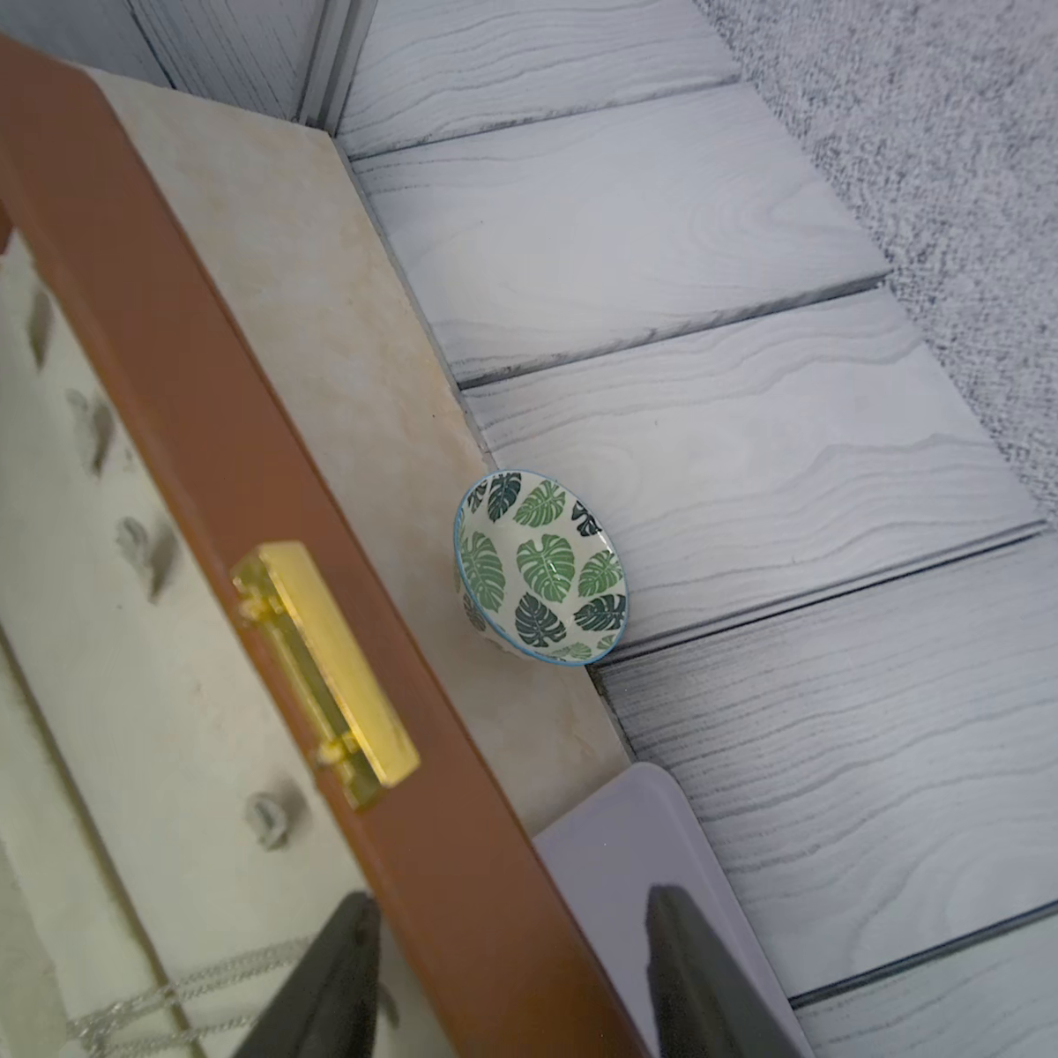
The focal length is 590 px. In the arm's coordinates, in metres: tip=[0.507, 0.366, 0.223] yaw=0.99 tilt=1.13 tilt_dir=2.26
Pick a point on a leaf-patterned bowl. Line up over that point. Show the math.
Leaf-patterned bowl: pixel (544, 589)
Where the gripper would land: (512, 902)
Offset right in the image: about 0.136 m
Offset up in the image: about 0.186 m
Image right, in the arm's axes = (cos(yaw), sin(yaw)) = (cos(0.99), sin(0.99)) = (0.549, 0.836)
Image up, in the arm's axes = (-sin(yaw), cos(yaw)) = (-0.836, 0.549)
Move = offset right * image right + offset up * image up = 0.136 * (0.549, 0.836) + 0.186 * (-0.836, 0.549) = (-0.081, 0.216) m
New position = tip + move = (0.507, 0.366) + (-0.081, 0.216) = (0.426, 0.582) m
Length of the move = sqrt((-0.081)^2 + 0.216^2) = 0.231 m
Already lined up (within 0.02 m)? 0.231 >= 0.02, so no
